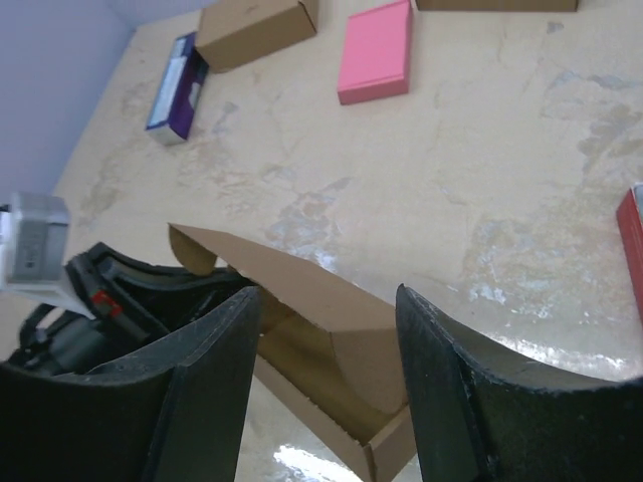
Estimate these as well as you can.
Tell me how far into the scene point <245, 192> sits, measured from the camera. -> Maybe 0.499 meters.
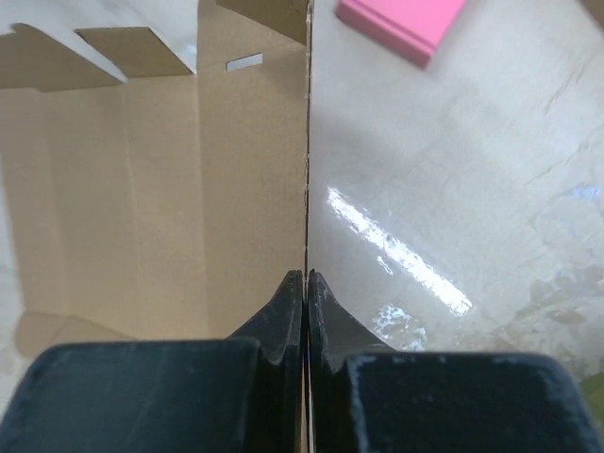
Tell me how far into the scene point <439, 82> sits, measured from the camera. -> Maybe 0.290 meters.
